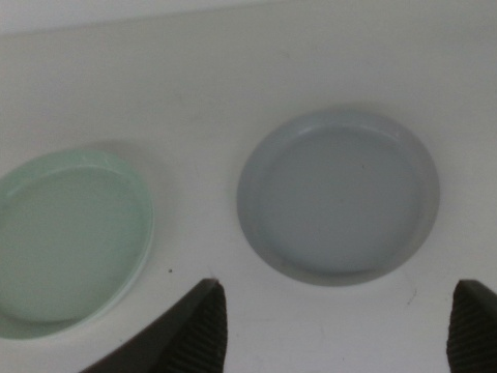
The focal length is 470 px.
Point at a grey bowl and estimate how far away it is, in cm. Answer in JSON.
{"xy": [338, 194], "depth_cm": 44.0}
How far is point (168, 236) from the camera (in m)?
0.443
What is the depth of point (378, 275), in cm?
38.9
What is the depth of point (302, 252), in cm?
41.6
